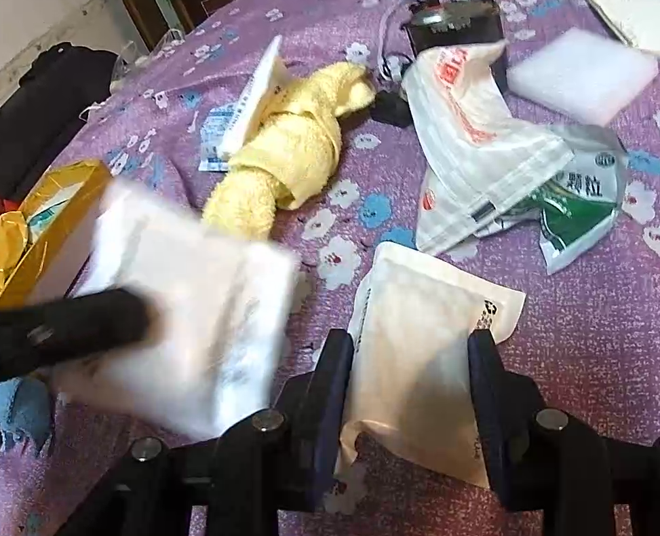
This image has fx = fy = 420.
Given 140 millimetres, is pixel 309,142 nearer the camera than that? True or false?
false
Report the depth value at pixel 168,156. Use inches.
13.1 inches
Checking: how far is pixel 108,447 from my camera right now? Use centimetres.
17.1 centimetres
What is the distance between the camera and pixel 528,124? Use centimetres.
13.9 centimetres
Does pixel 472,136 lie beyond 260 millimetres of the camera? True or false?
false
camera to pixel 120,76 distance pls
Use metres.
1.196 metres
